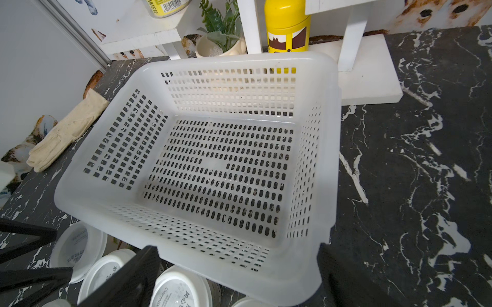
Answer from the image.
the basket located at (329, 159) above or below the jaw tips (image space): Above.
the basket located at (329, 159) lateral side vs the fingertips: Right.
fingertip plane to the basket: 8.1 cm.
